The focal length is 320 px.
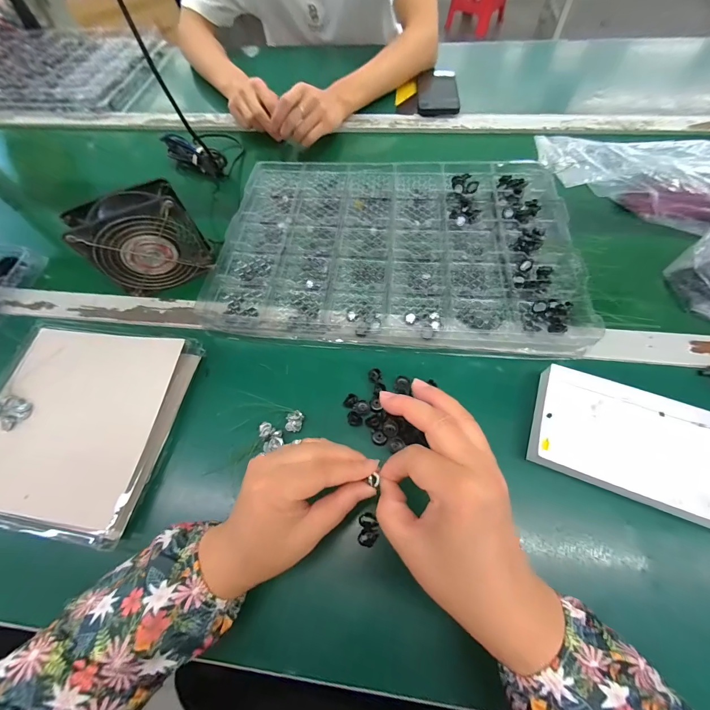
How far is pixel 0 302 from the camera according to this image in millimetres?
436

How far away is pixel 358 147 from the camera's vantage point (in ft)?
2.009

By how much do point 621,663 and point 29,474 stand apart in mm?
529

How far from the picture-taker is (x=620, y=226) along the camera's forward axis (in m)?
0.486

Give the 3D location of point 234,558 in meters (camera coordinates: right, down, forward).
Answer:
(-0.078, 0.132, 0.208)

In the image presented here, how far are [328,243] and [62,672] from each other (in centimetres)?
45.3

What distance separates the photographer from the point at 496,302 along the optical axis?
37.5cm

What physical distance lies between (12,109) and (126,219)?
2.445 feet

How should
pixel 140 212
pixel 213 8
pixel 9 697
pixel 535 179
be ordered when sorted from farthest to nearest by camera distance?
pixel 213 8, pixel 535 179, pixel 140 212, pixel 9 697

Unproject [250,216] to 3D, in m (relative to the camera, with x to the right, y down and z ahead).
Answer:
(-0.153, -0.202, 0.471)

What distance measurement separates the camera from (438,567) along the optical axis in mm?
172

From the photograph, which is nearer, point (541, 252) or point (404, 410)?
point (404, 410)

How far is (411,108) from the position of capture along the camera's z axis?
621 millimetres

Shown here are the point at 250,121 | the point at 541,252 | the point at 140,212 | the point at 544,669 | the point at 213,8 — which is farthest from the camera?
the point at 213,8

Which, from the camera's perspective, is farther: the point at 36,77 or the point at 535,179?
the point at 36,77

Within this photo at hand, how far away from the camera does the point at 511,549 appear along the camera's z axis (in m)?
0.177

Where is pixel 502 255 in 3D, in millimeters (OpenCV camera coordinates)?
(187, -125, 407)

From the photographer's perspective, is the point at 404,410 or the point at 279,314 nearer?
the point at 404,410

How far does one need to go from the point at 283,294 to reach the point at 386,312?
129 mm

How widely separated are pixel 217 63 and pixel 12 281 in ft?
1.800

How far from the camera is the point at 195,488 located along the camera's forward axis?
323 mm

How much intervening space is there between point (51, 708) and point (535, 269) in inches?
21.58

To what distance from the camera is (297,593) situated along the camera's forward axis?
0.952 feet
